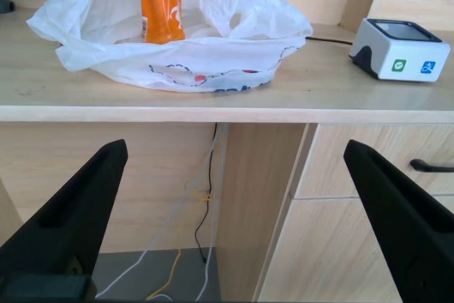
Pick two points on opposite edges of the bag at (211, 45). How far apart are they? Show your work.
Actual size ≈ 28.6 cm
Edges: (62, 45), (301, 45)
Size in the image = 301 - 62 = 239 px
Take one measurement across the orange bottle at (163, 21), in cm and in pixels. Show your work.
Actual size ≈ 5.6 cm
Edges: (143, 22), (180, 21)
Size in the image = sqrt((180 - 143)^2 + (22 - 21)^2) = 37 px
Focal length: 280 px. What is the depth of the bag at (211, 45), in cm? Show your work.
Depth = focal length * actual size / size in the image = 280 * 28.6 / 239 = 33.5 cm
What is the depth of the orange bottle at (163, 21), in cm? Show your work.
Depth = focal length * actual size / size in the image = 280 * 5.6 / 37 = 42.4 cm
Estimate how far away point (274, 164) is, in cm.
47.4
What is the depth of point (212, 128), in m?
0.851
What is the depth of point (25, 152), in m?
0.865
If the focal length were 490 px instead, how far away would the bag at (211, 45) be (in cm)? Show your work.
Depth = focal length * actual size / size in the image = 490 * 28.6 / 239 = 58.6 cm
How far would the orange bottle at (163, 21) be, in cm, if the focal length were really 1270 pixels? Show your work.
Depth = focal length * actual size / size in the image = 1270 * 5.6 / 37 = 192.2 cm
